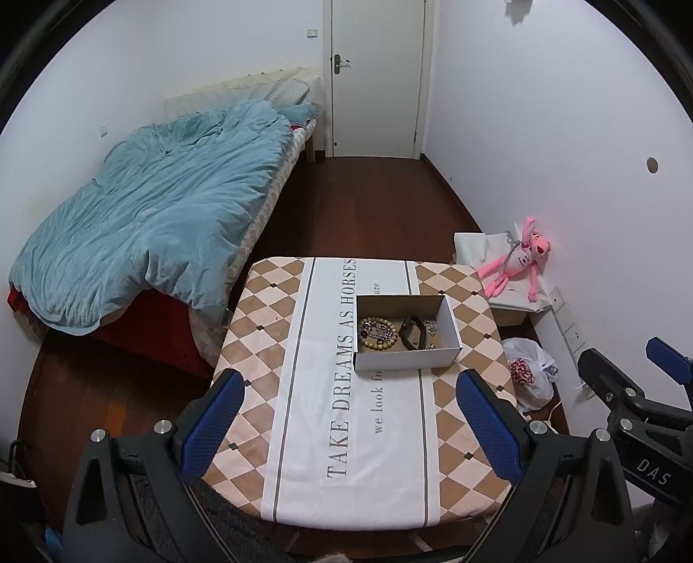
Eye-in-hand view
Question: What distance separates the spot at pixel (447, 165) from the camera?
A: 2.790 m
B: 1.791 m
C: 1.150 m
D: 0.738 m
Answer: B

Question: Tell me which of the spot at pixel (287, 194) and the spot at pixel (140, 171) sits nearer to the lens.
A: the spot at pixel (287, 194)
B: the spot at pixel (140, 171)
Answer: B

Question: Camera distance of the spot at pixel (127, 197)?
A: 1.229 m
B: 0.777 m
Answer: B

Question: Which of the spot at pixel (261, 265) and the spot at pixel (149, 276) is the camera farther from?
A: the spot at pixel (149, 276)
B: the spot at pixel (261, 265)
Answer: B

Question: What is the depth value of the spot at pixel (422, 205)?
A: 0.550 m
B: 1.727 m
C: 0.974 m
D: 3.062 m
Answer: B

